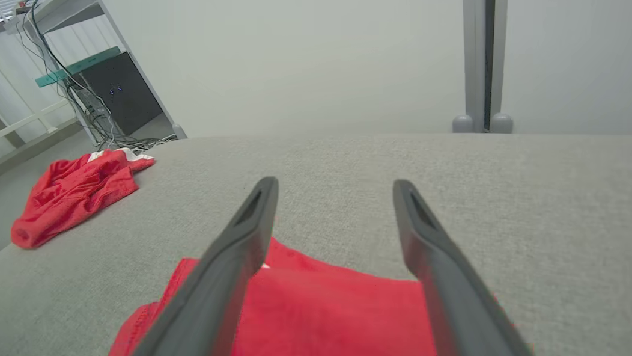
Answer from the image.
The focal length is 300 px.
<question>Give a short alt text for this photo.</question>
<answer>Gripper over red cloth on a grey surface</answer>
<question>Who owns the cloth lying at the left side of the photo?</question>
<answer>The photo can't show who owns that cloth, so I can't tell.</answer>
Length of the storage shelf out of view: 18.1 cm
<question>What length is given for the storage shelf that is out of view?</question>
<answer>18.1 cm</answer>
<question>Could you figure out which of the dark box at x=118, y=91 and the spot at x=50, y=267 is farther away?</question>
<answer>the dark box at x=118, y=91</answer>
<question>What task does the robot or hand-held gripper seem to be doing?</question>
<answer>It seems to be handling a piece of red fabric on a grey surface, perhaps to pick it up or fold it.</answer>
